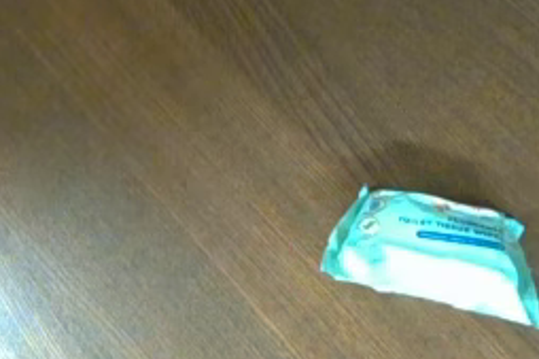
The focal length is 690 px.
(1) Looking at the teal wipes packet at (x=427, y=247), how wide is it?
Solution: Around 6 centimeters across.
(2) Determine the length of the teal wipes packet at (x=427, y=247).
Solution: Around 11 centimeters, longest side.
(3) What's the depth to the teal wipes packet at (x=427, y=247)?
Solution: I'd estimate 39 centimeters.
